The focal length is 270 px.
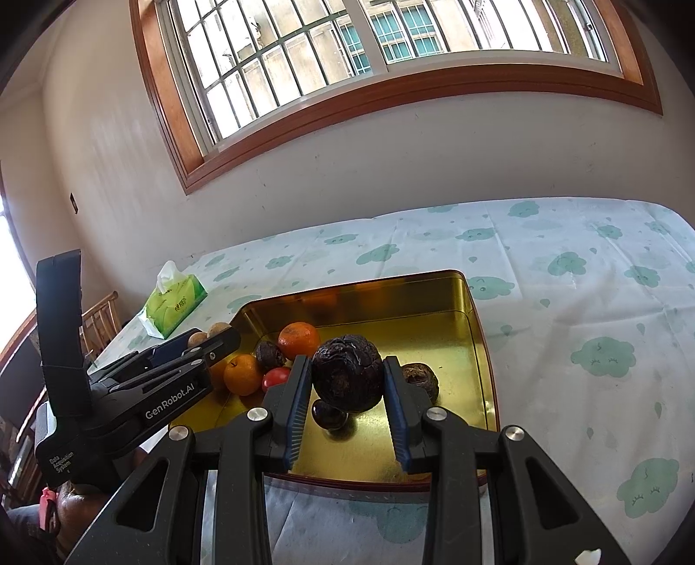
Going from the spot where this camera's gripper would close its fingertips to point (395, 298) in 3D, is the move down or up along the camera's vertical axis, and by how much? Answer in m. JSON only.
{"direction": "up", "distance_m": 0.034}

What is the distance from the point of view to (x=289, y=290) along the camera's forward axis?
1.305 ft

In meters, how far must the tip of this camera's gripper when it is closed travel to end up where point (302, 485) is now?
0.11

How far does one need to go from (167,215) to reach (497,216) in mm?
1199

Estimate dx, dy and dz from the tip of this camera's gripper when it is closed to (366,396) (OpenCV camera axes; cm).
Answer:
(0.7, 0.6, -2.3)

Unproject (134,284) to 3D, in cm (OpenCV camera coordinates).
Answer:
(-156.9, -8.2, 152.4)

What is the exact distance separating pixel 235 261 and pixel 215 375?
0.43 metres

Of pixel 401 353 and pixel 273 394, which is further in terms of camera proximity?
pixel 401 353

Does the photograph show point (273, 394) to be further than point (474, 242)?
No

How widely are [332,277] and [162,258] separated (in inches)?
48.28

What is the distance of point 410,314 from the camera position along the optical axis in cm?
25.9

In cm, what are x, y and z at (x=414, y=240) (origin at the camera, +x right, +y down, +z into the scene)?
(10.6, -8.6, 40.2)

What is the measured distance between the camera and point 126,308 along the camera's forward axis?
1.95 m

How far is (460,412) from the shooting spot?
0.17m

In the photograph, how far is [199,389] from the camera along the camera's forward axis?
125mm

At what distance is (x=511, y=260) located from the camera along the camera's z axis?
0.28 meters

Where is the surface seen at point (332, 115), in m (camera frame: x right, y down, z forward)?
(-0.033, -0.423, 0.527)

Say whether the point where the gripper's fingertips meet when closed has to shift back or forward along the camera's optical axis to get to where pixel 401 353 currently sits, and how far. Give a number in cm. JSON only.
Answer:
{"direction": "forward", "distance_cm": 10.2}

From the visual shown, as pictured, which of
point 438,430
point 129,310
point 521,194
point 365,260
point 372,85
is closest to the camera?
point 438,430

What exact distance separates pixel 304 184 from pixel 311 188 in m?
0.02

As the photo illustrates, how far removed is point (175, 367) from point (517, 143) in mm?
670

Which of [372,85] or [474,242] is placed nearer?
[474,242]

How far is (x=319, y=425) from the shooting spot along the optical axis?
0.18 meters

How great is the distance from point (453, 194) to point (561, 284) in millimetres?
403

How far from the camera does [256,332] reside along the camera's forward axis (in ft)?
1.00

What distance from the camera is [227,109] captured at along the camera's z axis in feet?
2.59

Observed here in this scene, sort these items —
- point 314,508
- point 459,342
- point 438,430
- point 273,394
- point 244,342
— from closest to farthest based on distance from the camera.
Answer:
point 438,430, point 273,394, point 314,508, point 459,342, point 244,342
